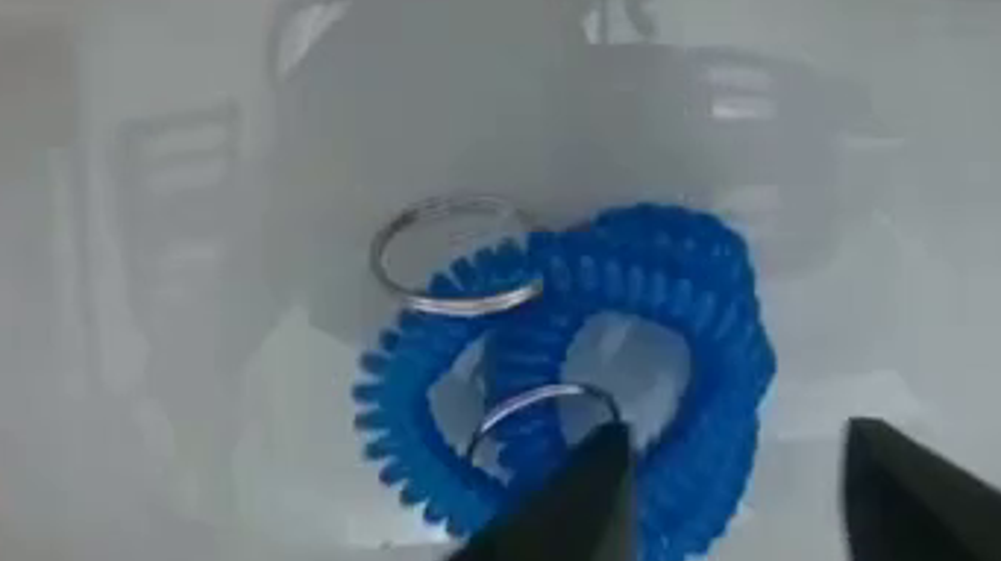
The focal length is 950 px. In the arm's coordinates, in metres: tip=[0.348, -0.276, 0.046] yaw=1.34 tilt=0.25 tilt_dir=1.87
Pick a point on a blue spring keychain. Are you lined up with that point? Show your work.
Blue spring keychain: pixel (647, 262)
Going straight down, the gripper lands at: (676, 386)
Offset right in the picture ≈ -0.005 m
Offset up in the picture ≈ 0.017 m
Picture right, in the arm's axes = (cos(yaw), sin(yaw)) = (cos(1.34), sin(1.34)) = (0.229, 0.973)
Picture up, in the arm's axes = (-sin(yaw), cos(yaw)) = (-0.973, 0.229)
Move = offset right * picture right + offset up * picture up = -0.005 * (0.229, 0.973) + 0.017 * (-0.973, 0.229) = (-0.018, -0.001) m
New position = tip + move = (0.348, -0.276) + (-0.018, -0.001) = (0.330, -0.277) m
Distance to move = sqrt((-0.018)^2 + (-0.001)^2) = 0.018 m
Lined up (within 0.02 m)? 0.018 < 0.02, so yes
